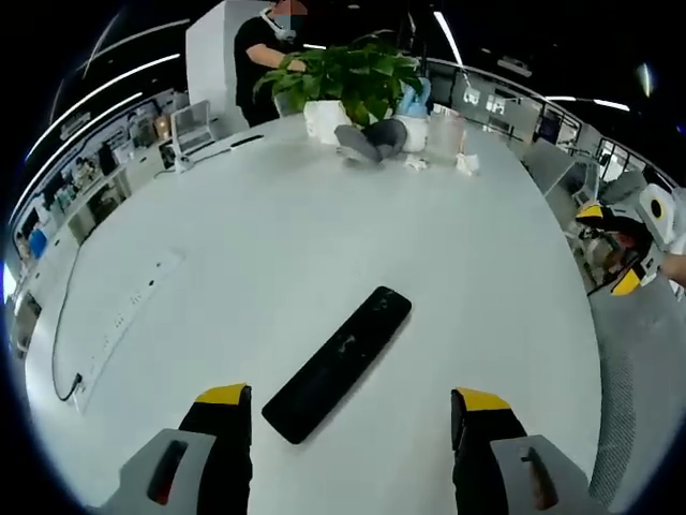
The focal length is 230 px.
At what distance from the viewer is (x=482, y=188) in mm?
400

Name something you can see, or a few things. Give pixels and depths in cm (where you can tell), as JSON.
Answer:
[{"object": "cable", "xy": [66, 298]}, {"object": "white round table", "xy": [268, 236], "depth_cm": 27.2}, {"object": "long black remote control", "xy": [339, 363], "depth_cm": 16.1}, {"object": "potted plant", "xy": [343, 75]}]

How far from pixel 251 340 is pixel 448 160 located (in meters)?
0.528

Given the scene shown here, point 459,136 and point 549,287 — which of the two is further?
point 459,136

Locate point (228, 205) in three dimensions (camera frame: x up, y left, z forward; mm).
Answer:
(119, 213, 325)

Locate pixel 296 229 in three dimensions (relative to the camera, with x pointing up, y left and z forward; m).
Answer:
(0.061, 0.077, 0.282)

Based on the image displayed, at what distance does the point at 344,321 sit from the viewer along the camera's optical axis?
0.199m

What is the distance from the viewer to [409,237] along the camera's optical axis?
10.88 inches

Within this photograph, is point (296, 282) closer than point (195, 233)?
Yes

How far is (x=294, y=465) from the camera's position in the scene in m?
0.117

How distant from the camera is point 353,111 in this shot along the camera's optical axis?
40.1 cm

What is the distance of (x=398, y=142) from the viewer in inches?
17.14

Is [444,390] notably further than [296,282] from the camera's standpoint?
No

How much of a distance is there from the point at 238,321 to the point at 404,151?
497 millimetres

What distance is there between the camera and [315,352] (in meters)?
0.168

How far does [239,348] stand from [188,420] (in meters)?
0.123

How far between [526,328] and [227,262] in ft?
1.152

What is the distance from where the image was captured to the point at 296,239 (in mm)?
268
